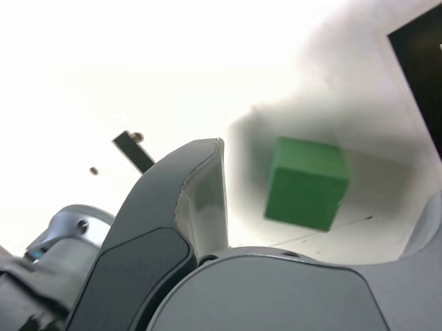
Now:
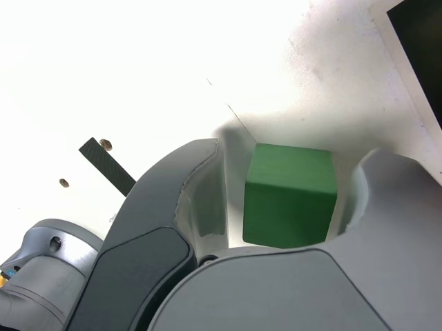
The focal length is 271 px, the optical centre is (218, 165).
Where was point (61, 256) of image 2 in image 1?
[87, 238]
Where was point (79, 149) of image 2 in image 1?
[112, 141]
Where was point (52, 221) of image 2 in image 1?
[78, 207]
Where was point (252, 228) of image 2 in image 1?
[270, 209]
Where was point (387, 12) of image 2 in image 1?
[388, 35]
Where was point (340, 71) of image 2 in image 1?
[346, 80]
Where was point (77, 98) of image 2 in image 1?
[116, 95]
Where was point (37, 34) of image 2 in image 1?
[86, 39]
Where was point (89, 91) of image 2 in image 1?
[127, 90]
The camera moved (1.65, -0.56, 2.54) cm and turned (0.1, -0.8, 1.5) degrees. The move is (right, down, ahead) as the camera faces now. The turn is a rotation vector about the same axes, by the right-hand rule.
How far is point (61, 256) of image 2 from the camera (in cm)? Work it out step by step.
In image 1: (87, 238)
Lens distortion: small
With the camera's turn undone = (87, 238) rotated by (-0.1, 0.8, -1.5) degrees = (94, 241)
Shift in x = 94 - 61 = 33 px
Pixels from centre = 94 - 218 = -124 px
Depth = (focal length * move right - pixels from centre * move ahead) / shift = (271 * 1.65 - (-124) * 2.54) / 33 = (447.15 - (-314.96)) / 33 = 762.11 / 33 = 23.1 cm
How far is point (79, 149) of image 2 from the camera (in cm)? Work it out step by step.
In image 1: (112, 141)
Lens distortion: small
With the camera's turn undone = (112, 141) rotated by (-0.1, 0.8, -1.5) degrees = (116, 144)
Shift in x = 116 - 79 = 37 px
Pixels from centre = 116 - 218 = -102 px
Depth = (focal length * move right - pixels from centre * move ahead) / shift = (271 * 1.65 - (-102) * 2.54) / 37 = (447.15 - (-259.08)) / 37 = 706.23 / 37 = 19.1 cm
